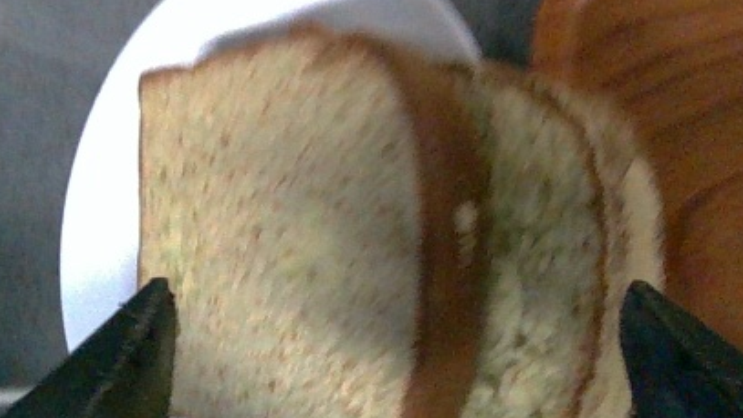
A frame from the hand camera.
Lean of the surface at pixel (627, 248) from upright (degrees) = 26
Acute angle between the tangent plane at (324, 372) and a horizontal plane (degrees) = 10
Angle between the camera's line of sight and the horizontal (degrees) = 55
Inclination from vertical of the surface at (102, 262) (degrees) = 61
